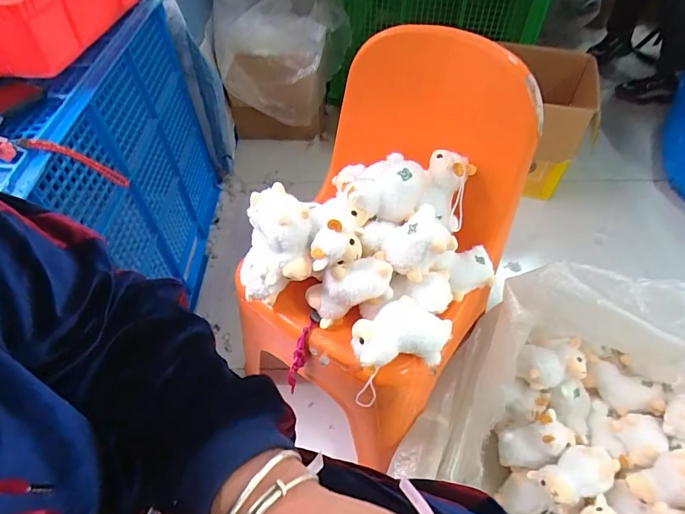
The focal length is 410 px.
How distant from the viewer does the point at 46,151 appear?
49.6cm

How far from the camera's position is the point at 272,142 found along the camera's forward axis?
1345mm

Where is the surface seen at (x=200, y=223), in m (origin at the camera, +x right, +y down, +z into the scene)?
(-0.358, -0.085, 1.028)

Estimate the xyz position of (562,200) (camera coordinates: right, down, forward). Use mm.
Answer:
(638, -165, 1208)

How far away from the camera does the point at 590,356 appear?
73.2 cm

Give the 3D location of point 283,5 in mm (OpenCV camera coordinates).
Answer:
(-144, -609, 992)

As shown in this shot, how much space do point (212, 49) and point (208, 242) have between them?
49.5 centimetres

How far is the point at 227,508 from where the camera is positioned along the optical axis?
0.715 ft

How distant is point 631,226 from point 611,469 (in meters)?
0.75

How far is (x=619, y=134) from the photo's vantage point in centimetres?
142.8

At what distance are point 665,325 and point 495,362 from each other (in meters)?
0.23

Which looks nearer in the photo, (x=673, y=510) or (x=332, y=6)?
(x=673, y=510)

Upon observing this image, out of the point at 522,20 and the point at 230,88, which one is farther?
the point at 522,20

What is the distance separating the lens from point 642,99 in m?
1.49

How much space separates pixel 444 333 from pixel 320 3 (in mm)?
1022

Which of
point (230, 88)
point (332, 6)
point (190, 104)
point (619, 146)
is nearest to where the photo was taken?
point (190, 104)

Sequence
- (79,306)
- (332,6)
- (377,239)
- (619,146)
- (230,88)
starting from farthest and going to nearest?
(619,146), (332,6), (230,88), (377,239), (79,306)

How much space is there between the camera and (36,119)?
0.55m

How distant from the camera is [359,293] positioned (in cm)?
51.3

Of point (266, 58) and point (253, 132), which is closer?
point (266, 58)

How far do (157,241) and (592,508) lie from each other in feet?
2.78

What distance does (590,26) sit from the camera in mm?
1920

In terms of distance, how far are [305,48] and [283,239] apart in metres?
0.74
